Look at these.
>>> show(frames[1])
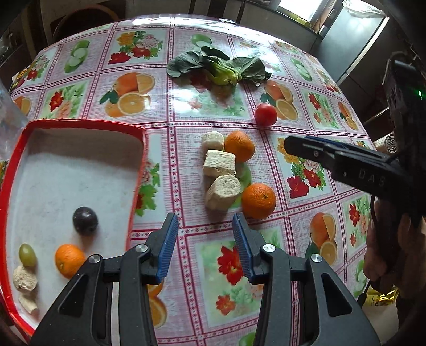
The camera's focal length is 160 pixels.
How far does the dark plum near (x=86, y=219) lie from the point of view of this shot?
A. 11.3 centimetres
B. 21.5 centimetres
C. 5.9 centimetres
A
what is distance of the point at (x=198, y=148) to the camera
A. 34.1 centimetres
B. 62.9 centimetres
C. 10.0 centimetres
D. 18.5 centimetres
D
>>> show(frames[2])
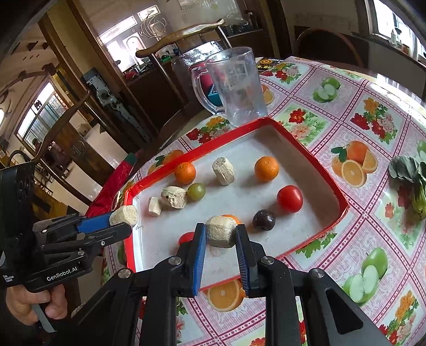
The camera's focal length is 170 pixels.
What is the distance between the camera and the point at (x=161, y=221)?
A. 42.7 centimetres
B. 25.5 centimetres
B
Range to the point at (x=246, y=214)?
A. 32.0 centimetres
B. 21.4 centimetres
B
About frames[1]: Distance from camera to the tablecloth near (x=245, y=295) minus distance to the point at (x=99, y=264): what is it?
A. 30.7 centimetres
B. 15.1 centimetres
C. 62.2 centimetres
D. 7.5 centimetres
D
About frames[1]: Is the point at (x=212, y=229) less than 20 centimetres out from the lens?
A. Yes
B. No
A
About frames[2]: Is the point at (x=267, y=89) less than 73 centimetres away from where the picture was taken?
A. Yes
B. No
A
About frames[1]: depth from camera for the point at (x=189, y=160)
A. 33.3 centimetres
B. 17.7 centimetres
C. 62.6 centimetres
B
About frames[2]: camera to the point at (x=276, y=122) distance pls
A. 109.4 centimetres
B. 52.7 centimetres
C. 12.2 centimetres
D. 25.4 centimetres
D
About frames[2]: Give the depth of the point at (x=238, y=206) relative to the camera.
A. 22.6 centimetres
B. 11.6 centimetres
A
